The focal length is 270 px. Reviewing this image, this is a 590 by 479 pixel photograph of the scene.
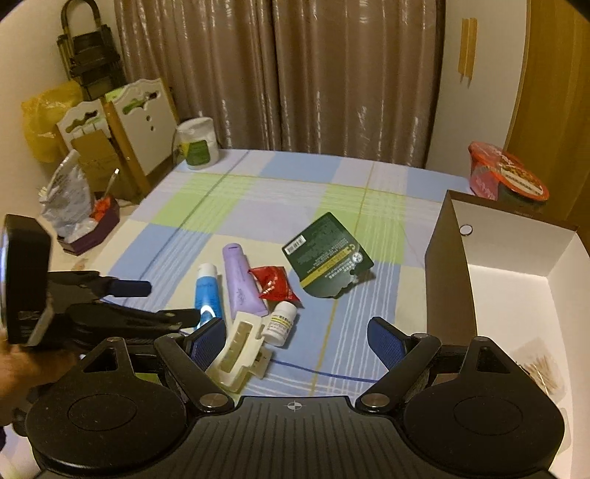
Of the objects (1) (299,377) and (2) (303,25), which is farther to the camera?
(2) (303,25)

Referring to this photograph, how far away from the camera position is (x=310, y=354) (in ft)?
0.97

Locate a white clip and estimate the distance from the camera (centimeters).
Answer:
[240,349], 27.8 centimeters

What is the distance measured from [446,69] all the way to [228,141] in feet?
4.24

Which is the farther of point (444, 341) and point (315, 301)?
point (315, 301)

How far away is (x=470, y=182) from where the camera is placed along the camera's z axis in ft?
1.59

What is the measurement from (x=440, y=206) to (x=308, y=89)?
1169 mm

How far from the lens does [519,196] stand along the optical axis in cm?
33.8

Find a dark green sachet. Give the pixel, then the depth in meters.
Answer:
(328, 254), 0.365 meters

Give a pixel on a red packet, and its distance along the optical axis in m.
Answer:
(274, 282), 0.328 m

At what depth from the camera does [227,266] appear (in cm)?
36.5

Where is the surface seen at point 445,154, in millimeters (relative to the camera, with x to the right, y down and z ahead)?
(646, -431, 998)

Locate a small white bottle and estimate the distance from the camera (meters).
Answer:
(280, 322), 0.299 meters

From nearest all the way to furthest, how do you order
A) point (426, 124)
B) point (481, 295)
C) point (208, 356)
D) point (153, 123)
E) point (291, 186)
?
point (208, 356)
point (481, 295)
point (291, 186)
point (153, 123)
point (426, 124)

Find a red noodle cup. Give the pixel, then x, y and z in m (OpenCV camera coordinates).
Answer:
(505, 172), at (0.380, -0.149, 0.371)

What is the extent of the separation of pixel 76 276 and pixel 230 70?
1.47m

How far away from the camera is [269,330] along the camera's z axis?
0.955ft

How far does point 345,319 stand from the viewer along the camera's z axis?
0.32 metres

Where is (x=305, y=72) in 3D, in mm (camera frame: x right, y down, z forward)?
(61, -966, 1225)

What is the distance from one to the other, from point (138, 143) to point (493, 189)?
1201 mm

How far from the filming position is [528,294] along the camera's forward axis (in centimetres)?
30.7

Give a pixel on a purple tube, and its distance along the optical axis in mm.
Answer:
(242,283), 346 mm

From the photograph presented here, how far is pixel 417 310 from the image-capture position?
320 mm
